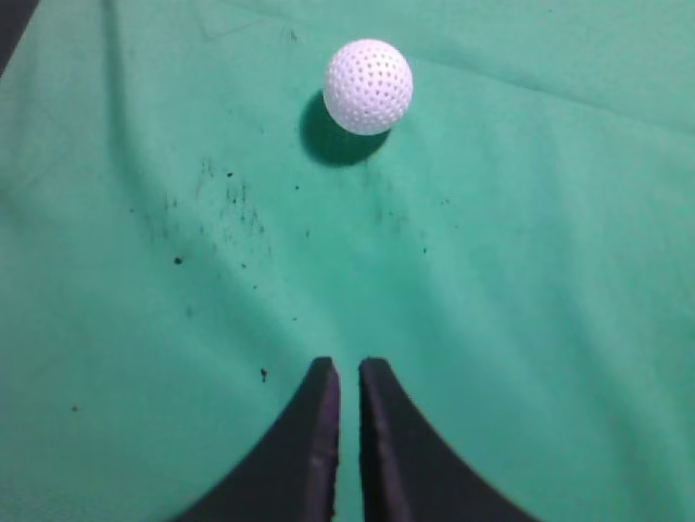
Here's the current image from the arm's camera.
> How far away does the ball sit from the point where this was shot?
226 millimeters
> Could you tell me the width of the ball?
39 millimeters
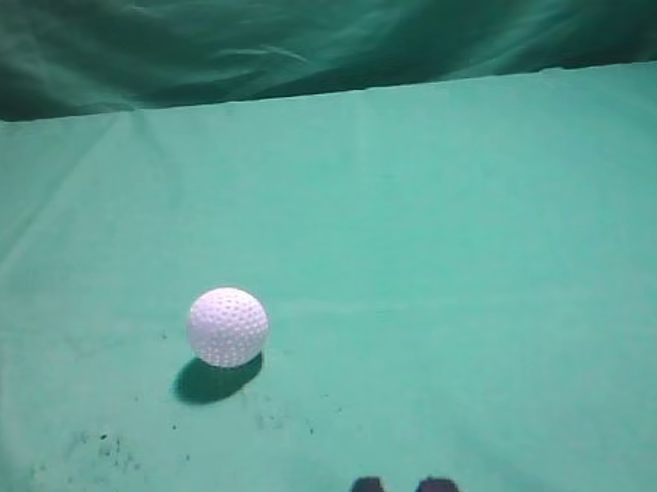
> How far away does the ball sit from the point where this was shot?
341 millimeters
